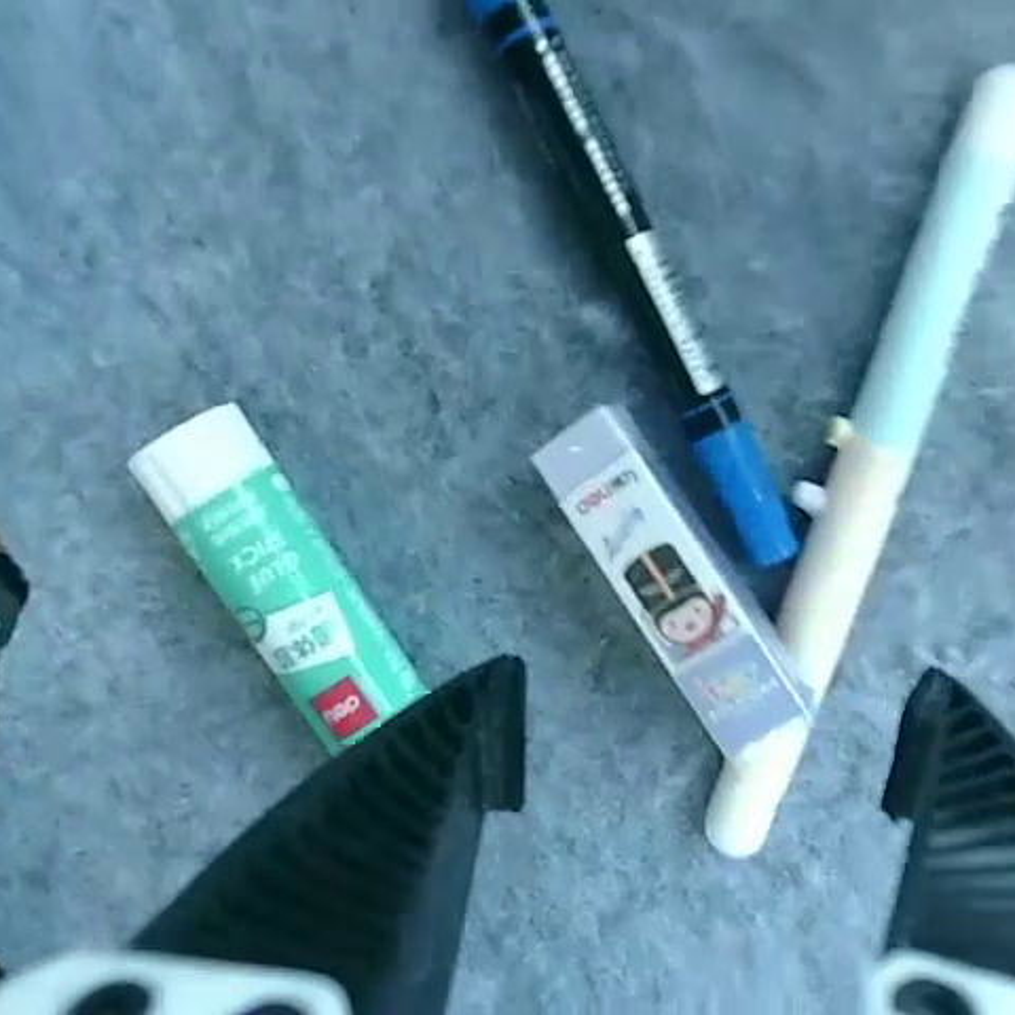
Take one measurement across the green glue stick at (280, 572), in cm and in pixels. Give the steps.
Physical span ≈ 1.9 cm
Edge pixels: (228, 609), (327, 540)
Span in the image = √((327 − 228)² + (609 − 540)²) = 121 px
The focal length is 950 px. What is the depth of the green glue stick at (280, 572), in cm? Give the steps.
Distance = focal length × physical span ÷ span in the image = 950 × 1.9 ÷ 121 = 14.9 cm
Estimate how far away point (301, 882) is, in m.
0.087
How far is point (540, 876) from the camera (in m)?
0.183
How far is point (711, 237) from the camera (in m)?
0.167
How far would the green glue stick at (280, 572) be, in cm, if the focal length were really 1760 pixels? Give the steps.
Distance = focal length × physical span ÷ span in the image = 1760 × 1.9 ÷ 121 = 27.6 cm
